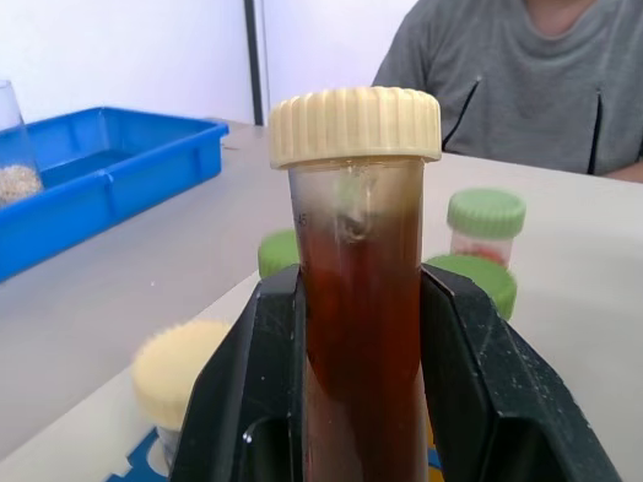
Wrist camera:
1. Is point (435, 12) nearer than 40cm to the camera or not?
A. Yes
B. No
B
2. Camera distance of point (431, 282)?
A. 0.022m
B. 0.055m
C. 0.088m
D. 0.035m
C
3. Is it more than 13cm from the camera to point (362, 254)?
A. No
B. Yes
A
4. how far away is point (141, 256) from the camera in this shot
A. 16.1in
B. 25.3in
A
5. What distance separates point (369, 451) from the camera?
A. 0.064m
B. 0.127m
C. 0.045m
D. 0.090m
D
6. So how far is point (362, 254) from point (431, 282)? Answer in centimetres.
1.5cm.
